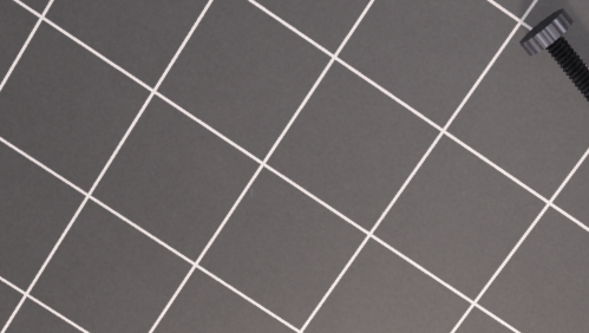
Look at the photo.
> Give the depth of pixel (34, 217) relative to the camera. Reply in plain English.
About 26.5 centimeters from the camera.
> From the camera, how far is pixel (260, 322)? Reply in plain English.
Somewhere near 26.4 centimeters.
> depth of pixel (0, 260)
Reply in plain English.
Estimated at 26.9 centimeters.
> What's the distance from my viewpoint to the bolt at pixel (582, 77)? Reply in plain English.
Close to 22.8 centimeters.
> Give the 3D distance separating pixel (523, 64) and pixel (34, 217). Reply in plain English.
~14.6 centimeters
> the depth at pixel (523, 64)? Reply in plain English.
Approximately 23.8 centimeters.
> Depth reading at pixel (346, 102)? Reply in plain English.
Somewhere near 24.6 centimeters.
